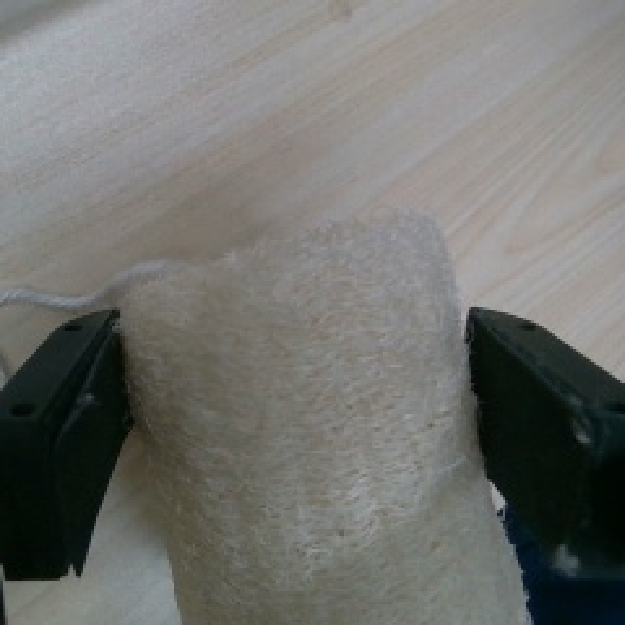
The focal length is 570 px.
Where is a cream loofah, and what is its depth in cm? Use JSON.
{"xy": [298, 371], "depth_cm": 7.2}
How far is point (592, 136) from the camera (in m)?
0.174
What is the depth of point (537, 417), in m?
0.070
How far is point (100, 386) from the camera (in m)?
0.082
